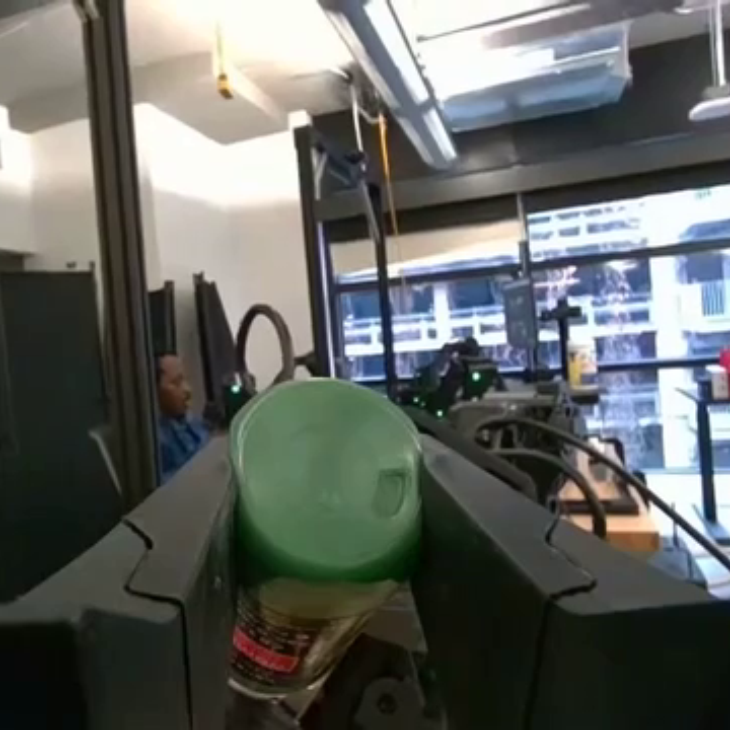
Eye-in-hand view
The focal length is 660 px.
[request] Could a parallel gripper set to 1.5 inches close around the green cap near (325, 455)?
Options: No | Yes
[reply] Yes
